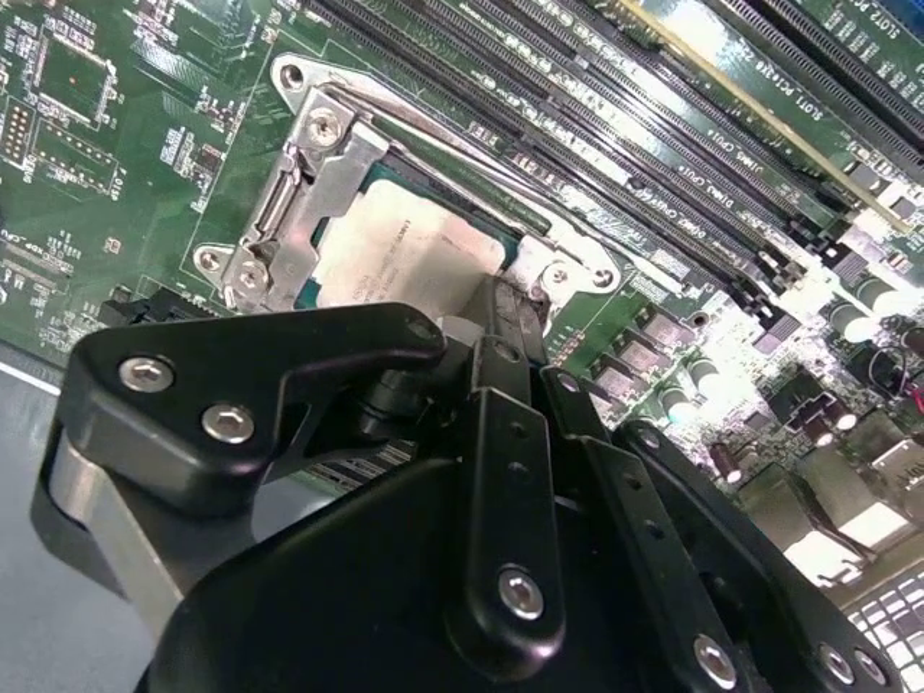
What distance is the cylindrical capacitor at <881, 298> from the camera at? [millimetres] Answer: 152 millimetres.
